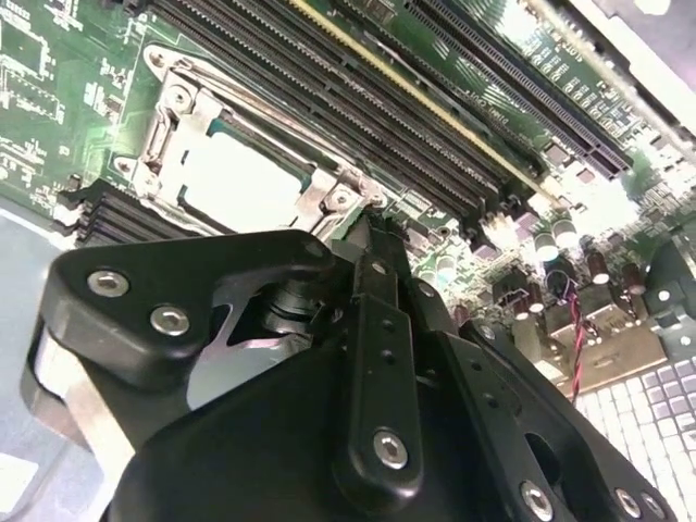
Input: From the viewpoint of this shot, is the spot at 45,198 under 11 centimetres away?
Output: no
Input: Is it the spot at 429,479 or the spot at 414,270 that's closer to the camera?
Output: the spot at 429,479
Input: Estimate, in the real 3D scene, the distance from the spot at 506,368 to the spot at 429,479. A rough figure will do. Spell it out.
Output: five centimetres
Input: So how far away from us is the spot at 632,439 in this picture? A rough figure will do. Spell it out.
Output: sixteen centimetres
